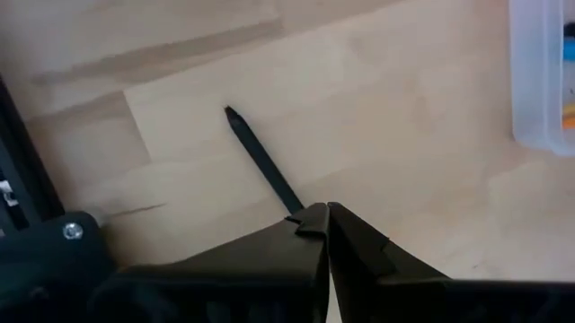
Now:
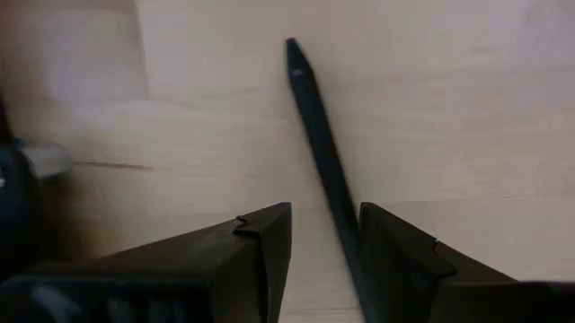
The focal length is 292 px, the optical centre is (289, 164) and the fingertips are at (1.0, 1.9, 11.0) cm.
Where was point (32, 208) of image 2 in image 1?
[102, 246]
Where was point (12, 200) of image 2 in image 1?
[90, 243]
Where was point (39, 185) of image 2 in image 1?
[102, 232]
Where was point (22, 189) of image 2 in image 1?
[94, 236]
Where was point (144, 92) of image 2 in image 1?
[146, 160]
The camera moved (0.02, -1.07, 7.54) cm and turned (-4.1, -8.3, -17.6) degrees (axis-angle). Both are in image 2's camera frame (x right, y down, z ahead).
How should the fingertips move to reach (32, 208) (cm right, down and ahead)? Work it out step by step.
Match in image 1: (102, 246)
Lens distortion: small
Corrected for the turn = (102, 246) rotated by (4.1, 8.3, 17.6) degrees = (147, 170)
Disparity in x = 147 - 32 = 115 px
Pixels from centre = 147 - 289 = -142 px
Depth = (focal length · move right - pixels from centre · move ahead) / disparity = (292 · 0.02 - (-142) · 7.54) / 115 = (5.84 - (-1070.68)) / 115 = 1076.52 / 115 = 9.4 cm
Right of the camera = (x - centre x) · depth / focal length = (32 - 289) · 9.4 / 292 = -8.3 cm
Down from the camera = (y - centre y) · depth / focal length = (208 - 164) · 9.4 / 292 = 1.4 cm
From the fingertips = (right, down, depth) - fingertips = (-8.3, 1.4, 9.4) - (1.0, 1.9, 11.0) = (-9.3, -0.5, -1.6) cm
Between the fingers? no
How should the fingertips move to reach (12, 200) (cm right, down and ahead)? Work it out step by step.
Match in image 1: (90, 243)
Lens distortion: small
Corrected for the turn = (90, 243) rotated by (4.1, 8.3, 17.6) degrees = (138, 164)
Disparity in x = 138 - 12 = 126 px
Pixels from centre = 138 - 289 = -151 px
Depth = (focal length · move right - pixels from centre · move ahead) / disparity = (292 · 0.02 - (-151) · 7.54) / 126 = (5.84 - (-1138.54)) / 126 = 1144.38 / 126 = 9.1 cm
Right of the camera = (x - centre x) · depth / focal length = (12 - 289) · 9.1 / 292 = -8.6 cm
Down from the camera = (y - centre y) · depth / focal length = (200 - 164) · 9.1 / 292 = 1.1 cm
From the fingertips = (right, down, depth) - fingertips = (-8.6, 1.1, 9.1) - (1.0, 1.9, 11.0) = (-9.6, -0.8, -1.9) cm
Between the fingers? no
